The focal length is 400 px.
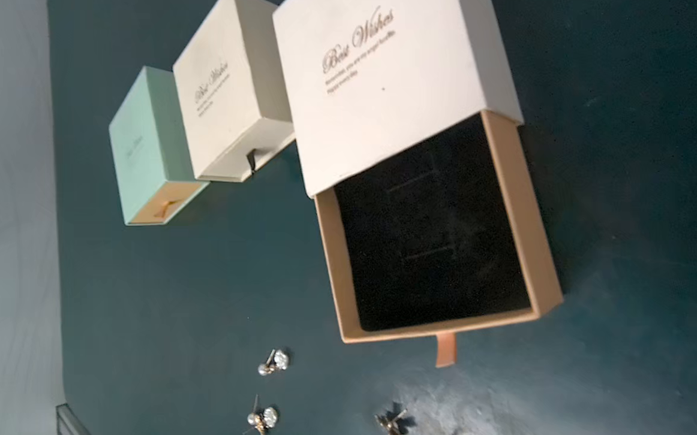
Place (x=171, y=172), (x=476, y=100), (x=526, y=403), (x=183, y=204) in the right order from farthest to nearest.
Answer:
(x=183, y=204), (x=171, y=172), (x=526, y=403), (x=476, y=100)

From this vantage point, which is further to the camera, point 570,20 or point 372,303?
point 372,303

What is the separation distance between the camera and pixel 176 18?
0.362 meters

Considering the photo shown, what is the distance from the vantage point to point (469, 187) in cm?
16.4

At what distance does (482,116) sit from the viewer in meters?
0.148

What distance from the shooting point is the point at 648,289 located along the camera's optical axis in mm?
144

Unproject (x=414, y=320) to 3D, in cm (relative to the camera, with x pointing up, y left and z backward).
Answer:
(-4.3, -2.8, -17.6)

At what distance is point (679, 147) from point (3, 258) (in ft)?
2.832

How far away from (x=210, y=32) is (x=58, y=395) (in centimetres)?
75.8

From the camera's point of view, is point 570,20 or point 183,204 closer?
point 570,20

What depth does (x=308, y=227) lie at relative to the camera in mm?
251

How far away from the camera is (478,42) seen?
0.154 m

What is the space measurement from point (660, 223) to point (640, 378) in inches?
1.99

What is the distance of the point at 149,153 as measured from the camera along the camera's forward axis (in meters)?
0.316

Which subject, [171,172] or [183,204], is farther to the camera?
[183,204]

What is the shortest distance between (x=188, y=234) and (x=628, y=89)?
0.312 metres

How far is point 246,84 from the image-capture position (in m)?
0.232

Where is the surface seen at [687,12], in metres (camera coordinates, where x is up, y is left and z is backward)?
(0.060, -0.108, -0.142)

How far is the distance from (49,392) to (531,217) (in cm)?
87.2

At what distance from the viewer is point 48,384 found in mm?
689

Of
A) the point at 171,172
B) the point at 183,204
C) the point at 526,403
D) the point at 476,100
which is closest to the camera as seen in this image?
the point at 476,100

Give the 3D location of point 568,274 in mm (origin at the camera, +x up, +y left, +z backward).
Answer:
(-21, -84, -159)

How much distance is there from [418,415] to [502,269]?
0.291ft
